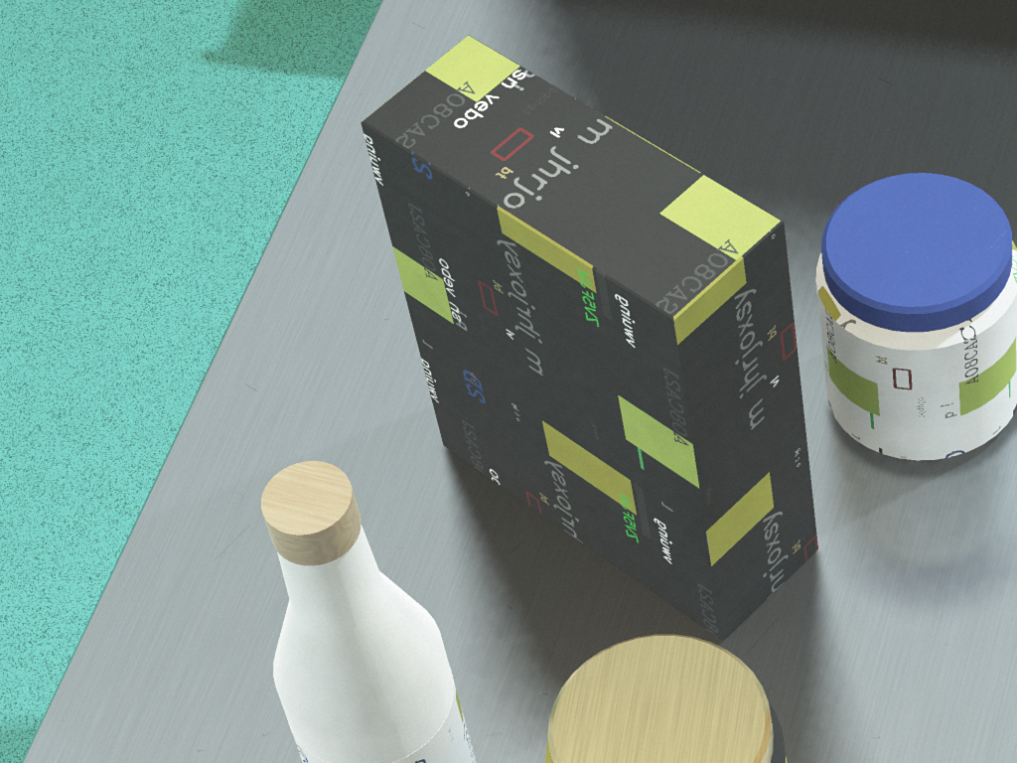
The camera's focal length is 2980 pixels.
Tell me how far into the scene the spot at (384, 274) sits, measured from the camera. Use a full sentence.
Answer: Measured from the camera, the spot at (384, 274) is 52.7 inches away.
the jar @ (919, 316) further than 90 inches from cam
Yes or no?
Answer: no
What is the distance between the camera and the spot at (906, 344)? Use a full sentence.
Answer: From where the picture was taken, the spot at (906, 344) is about 46.1 inches away.
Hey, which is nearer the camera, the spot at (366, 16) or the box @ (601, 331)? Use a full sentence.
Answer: Of the two, the spot at (366, 16) and the box @ (601, 331), the one nearest the camera is the box @ (601, 331).
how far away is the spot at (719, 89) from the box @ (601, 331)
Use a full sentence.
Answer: The actual distance between the box @ (601, 331) and the spot at (719, 89) is close to 12.9 inches.
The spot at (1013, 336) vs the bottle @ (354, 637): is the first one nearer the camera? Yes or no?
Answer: no
